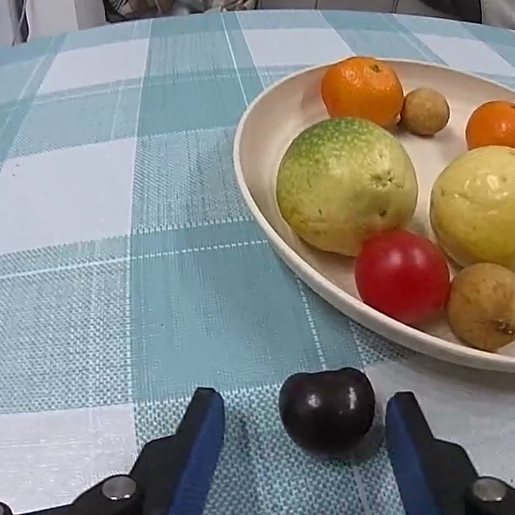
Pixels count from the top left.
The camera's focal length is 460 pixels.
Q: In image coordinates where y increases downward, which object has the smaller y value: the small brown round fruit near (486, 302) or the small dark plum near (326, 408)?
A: The small brown round fruit
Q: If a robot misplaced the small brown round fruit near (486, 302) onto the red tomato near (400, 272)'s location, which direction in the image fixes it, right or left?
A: Right
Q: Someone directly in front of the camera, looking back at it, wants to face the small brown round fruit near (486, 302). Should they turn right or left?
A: Left
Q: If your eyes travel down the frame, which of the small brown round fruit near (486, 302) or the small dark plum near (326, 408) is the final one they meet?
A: The small dark plum
